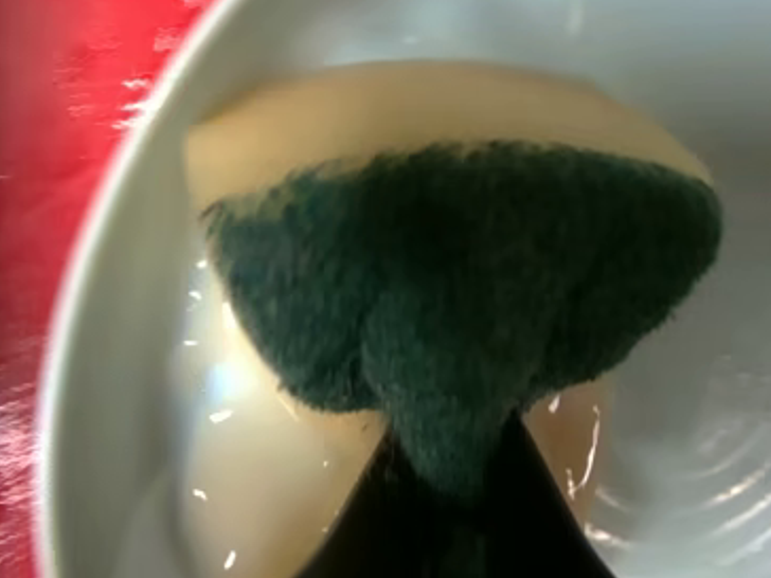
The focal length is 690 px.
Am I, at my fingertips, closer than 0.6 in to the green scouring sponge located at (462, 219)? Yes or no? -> no
